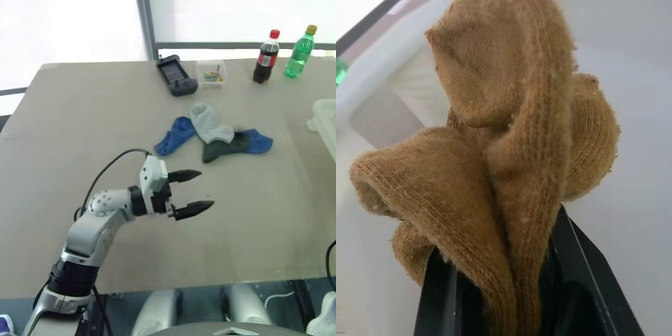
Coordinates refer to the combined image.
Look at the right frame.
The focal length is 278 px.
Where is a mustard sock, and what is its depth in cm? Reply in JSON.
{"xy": [513, 161], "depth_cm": 5.9}
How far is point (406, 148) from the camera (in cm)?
6.7
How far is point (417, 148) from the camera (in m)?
0.067
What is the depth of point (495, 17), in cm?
6.1
